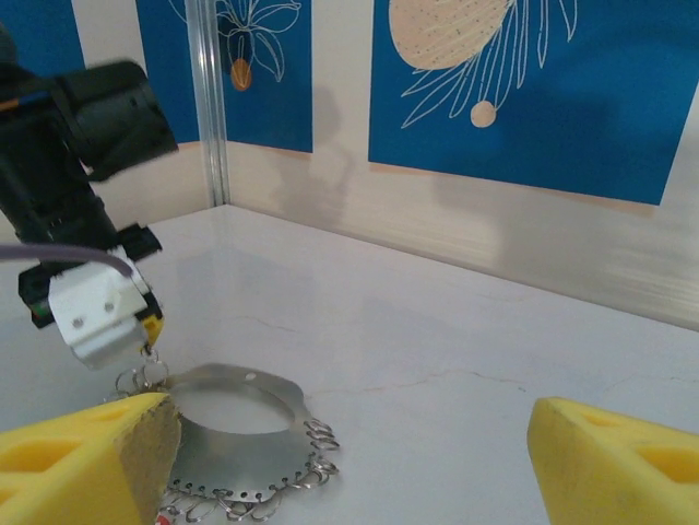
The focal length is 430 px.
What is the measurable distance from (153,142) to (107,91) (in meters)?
0.041

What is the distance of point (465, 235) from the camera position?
2.162 ft

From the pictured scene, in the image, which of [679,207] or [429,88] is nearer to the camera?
[679,207]

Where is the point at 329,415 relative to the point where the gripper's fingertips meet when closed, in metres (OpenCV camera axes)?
(-0.016, 0.093, 0.262)

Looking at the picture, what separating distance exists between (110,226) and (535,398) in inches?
15.05

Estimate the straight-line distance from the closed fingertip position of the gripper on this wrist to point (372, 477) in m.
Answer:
0.238

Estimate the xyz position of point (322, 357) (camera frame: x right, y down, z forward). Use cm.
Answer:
(-2.5, 9.5, 43.0)

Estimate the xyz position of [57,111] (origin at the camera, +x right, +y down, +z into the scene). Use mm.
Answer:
(-189, -98, 276)

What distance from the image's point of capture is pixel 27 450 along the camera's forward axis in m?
0.071

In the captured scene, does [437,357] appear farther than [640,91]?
No

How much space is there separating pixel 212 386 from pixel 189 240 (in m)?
0.405

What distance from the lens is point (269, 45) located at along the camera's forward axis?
0.779m

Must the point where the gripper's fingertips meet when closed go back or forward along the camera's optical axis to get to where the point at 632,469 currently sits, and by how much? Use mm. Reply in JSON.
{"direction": "back", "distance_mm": 31}

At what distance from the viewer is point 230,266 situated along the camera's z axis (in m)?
0.635

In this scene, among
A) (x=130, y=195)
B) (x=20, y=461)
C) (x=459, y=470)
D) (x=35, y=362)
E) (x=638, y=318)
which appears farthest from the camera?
(x=130, y=195)

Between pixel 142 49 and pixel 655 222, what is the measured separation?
855 mm

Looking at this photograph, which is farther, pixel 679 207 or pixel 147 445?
pixel 679 207

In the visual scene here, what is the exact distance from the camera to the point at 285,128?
81.4 cm

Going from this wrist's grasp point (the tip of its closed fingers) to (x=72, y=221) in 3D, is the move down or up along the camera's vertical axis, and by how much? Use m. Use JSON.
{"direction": "up", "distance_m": 0.063}

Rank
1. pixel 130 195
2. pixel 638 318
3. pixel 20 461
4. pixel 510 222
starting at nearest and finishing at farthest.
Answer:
pixel 20 461
pixel 638 318
pixel 510 222
pixel 130 195

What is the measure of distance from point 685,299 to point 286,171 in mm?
662

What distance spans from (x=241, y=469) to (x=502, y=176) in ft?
1.627

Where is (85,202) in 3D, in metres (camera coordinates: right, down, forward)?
(-0.188, -0.043, 0.307)

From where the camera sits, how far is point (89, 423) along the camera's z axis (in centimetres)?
7.6

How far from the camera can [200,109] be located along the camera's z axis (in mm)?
890

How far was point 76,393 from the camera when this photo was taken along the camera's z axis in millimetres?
375

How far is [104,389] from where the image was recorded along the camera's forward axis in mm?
380
